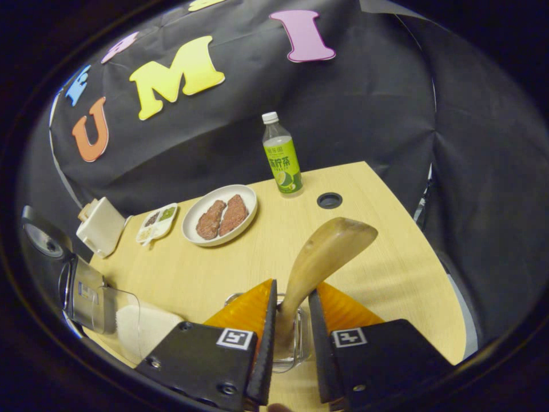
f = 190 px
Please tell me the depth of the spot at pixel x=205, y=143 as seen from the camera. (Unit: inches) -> 22.3
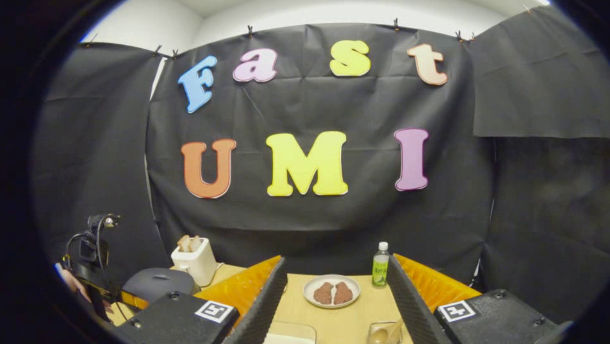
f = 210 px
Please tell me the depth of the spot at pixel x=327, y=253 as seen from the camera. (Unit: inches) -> 34.5
